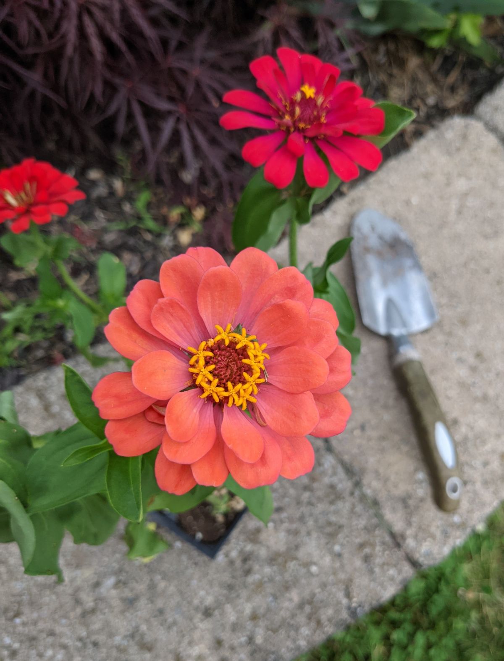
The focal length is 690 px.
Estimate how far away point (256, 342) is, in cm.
36.7
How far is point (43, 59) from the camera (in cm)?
54.6
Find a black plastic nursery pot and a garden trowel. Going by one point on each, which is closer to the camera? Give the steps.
Black plastic nursery pot: at (188, 538), depth ≈ 56.7 cm
Garden trowel: at (398, 320), depth ≈ 62.7 cm
Compare the depths: 56.7 < 62.7
Answer: black plastic nursery pot
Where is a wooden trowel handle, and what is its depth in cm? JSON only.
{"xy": [431, 432], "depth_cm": 60.2}
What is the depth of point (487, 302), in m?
0.711
